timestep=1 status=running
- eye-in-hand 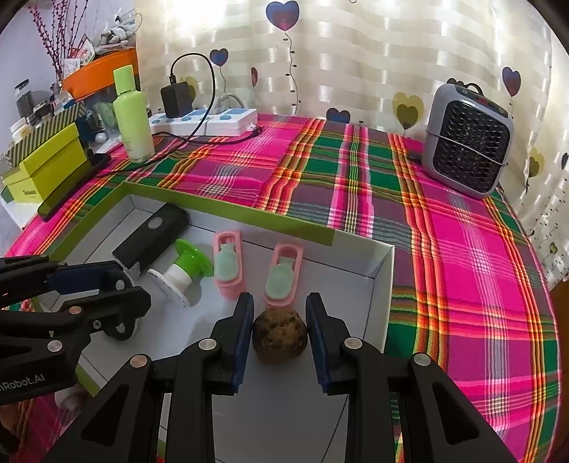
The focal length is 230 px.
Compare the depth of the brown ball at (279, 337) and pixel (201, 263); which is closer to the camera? the brown ball at (279, 337)
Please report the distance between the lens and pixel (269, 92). about 15.8 in
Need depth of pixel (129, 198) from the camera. about 7.7 in
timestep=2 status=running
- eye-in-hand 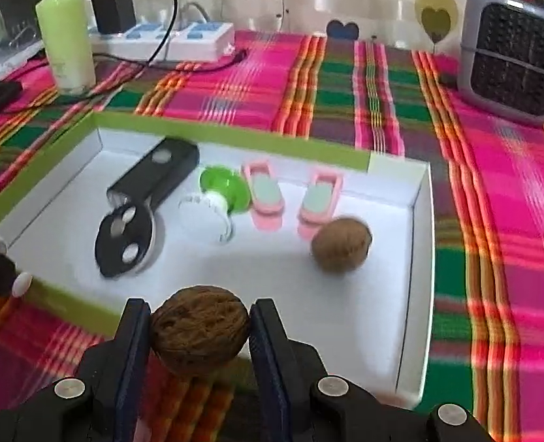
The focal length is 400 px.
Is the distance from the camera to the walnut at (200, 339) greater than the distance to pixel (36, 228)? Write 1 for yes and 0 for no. 0
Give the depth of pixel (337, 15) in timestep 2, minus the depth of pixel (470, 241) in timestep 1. 12.2 in
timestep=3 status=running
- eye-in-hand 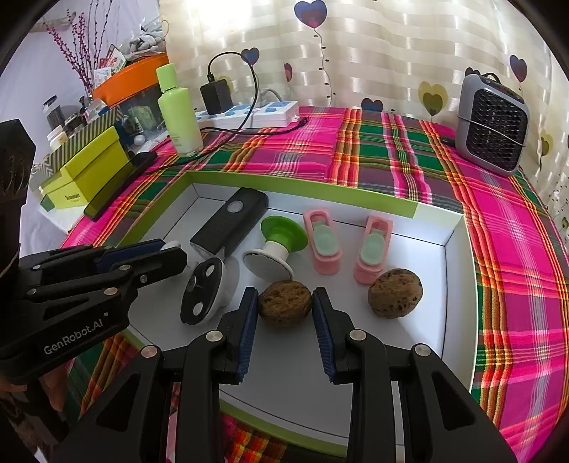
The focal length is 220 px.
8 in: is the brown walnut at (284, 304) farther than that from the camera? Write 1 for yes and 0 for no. 0
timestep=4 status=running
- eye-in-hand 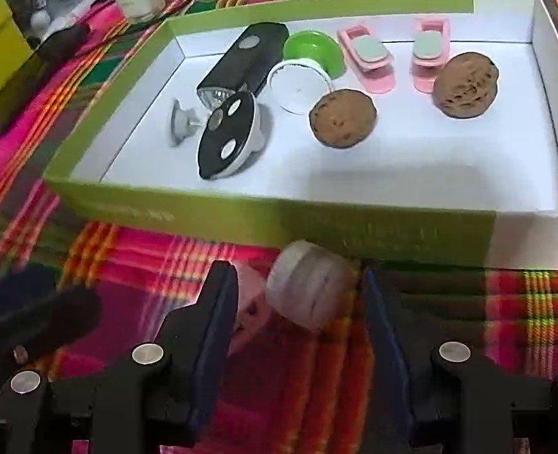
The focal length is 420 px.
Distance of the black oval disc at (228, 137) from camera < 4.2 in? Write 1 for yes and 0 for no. 0
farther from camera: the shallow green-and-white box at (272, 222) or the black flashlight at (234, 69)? the black flashlight
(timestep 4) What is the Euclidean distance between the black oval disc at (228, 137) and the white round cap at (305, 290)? about 3.5 in
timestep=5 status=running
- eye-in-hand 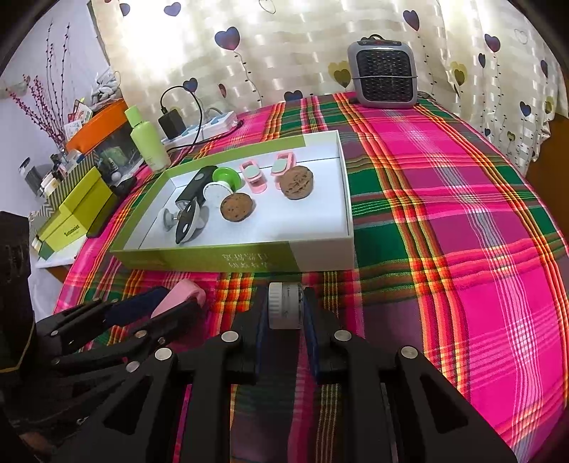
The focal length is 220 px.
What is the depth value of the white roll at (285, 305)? about 4.2 in
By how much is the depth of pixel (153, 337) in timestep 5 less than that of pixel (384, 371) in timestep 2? 3.0 in
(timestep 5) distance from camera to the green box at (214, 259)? about 6.1 in
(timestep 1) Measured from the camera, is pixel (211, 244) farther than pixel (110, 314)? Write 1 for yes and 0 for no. 1
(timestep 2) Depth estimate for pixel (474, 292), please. about 8.1 in
